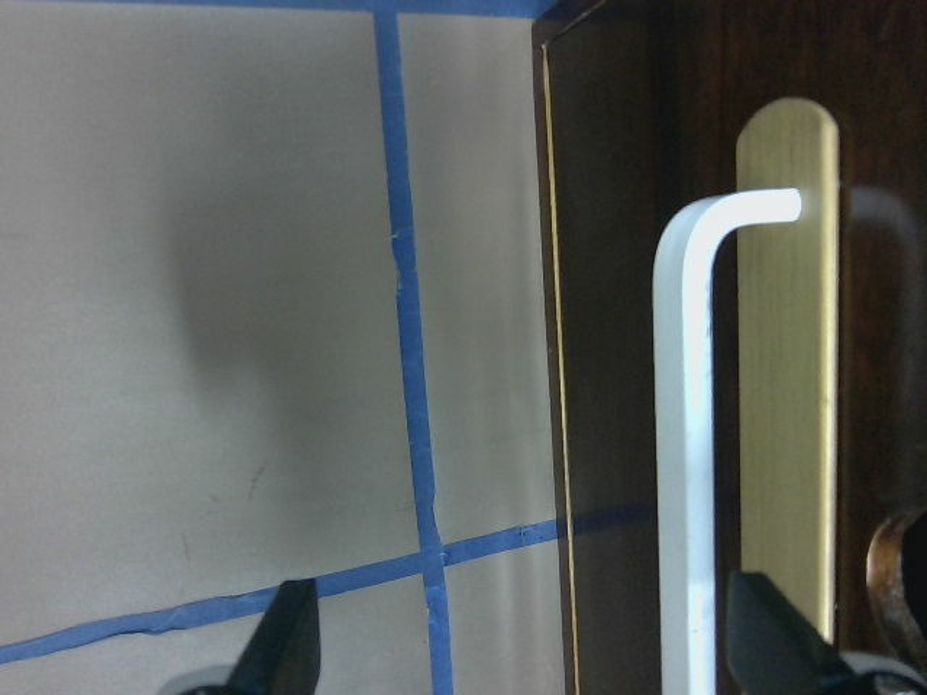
In a 1x2 grid whose cells are indexed by increasing x, which cell contains the brass plate at pixel (790, 361), column 1 or column 0?
Column 1.
To keep the part of the brass plate at pixel (790, 361) in the shot while discarding one half, right or left, which half goes?
Left.
In normalised coordinates running from -1 at the right edge to +1 at the left edge, is the drawer at pixel (607, 290)'s horizontal coordinate positive or negative?
Negative.
